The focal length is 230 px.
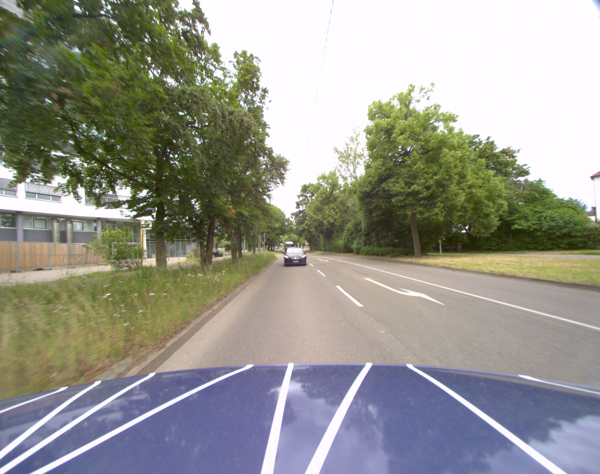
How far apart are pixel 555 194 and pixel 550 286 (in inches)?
1096

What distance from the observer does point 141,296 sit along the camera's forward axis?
5358mm

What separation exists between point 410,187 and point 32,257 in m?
28.0

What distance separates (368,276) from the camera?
12328 millimetres

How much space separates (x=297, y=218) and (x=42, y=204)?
134 ft

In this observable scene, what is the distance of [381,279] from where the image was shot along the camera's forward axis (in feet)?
36.9

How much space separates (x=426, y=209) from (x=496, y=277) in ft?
22.4

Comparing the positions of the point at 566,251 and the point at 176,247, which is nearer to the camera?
the point at 566,251

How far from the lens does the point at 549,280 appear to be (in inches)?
330

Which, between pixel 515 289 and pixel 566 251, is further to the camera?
pixel 566 251

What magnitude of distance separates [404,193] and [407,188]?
0.42 m

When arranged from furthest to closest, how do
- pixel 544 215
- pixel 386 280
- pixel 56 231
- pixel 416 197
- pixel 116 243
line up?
1. pixel 56 231
2. pixel 544 215
3. pixel 416 197
4. pixel 116 243
5. pixel 386 280

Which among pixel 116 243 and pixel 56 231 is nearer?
pixel 116 243

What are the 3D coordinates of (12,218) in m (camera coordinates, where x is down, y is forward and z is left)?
(-2.36, 28.42, 36.93)

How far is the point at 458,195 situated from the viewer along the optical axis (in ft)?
50.4

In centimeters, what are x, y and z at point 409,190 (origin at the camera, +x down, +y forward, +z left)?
(-317, 1641, -752)

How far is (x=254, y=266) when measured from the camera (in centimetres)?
1257

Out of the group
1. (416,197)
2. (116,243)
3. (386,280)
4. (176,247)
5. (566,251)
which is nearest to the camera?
(386,280)

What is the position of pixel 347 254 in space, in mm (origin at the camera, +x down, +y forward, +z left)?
(2587, 33023, -6689)

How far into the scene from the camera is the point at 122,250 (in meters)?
14.4

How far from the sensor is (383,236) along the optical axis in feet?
79.3

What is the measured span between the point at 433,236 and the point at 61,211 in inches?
1730

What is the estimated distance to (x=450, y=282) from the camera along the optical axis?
32.2ft
